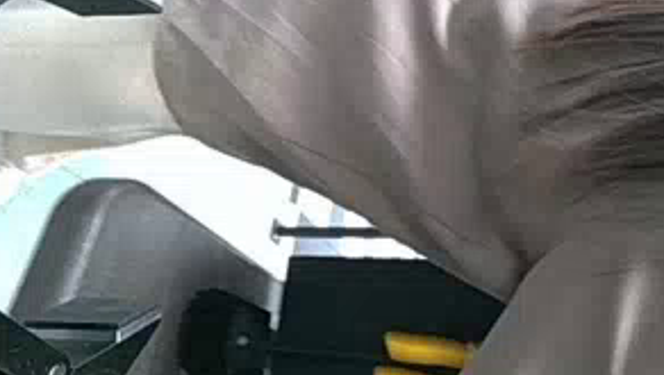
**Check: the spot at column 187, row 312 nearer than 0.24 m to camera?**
nope

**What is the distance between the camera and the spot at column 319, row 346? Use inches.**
~22.3 in

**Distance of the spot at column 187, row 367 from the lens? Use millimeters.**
~451 mm

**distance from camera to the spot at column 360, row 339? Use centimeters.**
~55.5 cm

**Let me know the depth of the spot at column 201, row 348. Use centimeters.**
~46.5 cm

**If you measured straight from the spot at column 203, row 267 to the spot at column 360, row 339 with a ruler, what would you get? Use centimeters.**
~19.3 cm

